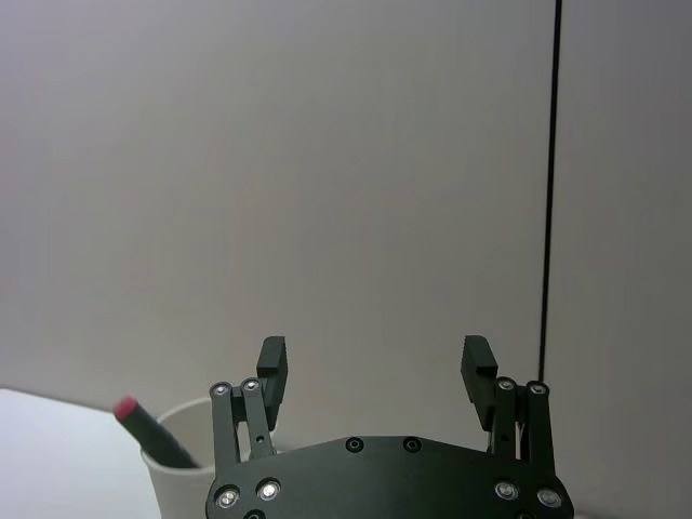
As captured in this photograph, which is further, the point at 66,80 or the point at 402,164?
the point at 66,80

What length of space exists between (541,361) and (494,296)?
0.208 feet

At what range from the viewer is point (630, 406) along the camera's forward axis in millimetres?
318

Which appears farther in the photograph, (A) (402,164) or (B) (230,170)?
(B) (230,170)

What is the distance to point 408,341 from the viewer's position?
0.371m

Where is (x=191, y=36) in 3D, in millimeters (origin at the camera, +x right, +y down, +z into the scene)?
(-142, -203, 383)

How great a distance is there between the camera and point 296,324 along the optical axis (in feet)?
1.339

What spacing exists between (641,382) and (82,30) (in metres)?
0.590

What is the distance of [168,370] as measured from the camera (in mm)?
482

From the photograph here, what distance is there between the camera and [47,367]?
55.3 centimetres

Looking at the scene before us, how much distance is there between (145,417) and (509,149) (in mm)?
308

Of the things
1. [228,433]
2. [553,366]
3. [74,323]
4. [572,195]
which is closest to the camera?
[228,433]

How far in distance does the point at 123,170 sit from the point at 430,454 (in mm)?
441

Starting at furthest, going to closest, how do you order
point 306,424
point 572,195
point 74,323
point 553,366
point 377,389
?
1. point 74,323
2. point 306,424
3. point 377,389
4. point 553,366
5. point 572,195

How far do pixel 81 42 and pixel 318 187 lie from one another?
0.295 meters

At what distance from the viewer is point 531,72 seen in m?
0.296

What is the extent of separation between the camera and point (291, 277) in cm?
40.0

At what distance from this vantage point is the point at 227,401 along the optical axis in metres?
0.143

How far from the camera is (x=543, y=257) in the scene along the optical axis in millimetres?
319

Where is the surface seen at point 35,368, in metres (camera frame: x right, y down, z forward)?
(-0.419, 0.146, 0.562)

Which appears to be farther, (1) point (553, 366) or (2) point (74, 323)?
(2) point (74, 323)

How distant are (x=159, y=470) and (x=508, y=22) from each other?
1.208 feet

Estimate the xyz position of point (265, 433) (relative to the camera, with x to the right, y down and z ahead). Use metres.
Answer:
(-0.026, 0.055, 0.134)
